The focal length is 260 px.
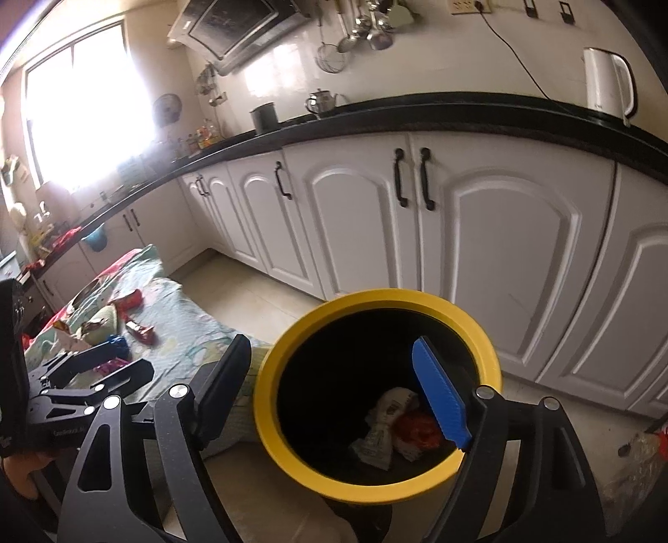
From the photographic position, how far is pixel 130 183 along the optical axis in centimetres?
150.8

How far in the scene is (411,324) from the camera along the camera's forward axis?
34.1cm

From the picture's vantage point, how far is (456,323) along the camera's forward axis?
0.280m

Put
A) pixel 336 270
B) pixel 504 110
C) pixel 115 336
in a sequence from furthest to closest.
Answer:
pixel 336 270 → pixel 115 336 → pixel 504 110

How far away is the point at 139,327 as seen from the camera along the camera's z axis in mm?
312

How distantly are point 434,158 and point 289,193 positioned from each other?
476 mm

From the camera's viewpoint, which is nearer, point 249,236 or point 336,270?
point 336,270

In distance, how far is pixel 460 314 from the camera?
0.283 meters

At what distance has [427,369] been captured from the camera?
0.095 metres

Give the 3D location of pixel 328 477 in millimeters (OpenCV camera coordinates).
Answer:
(-3, 181, 176)

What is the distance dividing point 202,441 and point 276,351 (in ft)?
0.836

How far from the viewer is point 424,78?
28.36 inches

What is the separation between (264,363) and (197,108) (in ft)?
7.954

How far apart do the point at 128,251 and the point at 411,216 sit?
1.682 meters

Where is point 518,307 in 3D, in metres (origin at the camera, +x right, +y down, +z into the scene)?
(0.407, 0.072, 0.446)

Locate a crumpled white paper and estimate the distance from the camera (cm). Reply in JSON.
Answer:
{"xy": [384, 422], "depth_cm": 38.2}

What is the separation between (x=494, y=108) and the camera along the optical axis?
0.876 feet

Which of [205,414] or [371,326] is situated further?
[371,326]

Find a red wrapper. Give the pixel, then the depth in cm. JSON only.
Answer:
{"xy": [417, 426], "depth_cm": 34.5}

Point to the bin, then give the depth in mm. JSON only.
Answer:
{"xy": [267, 401], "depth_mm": 254}
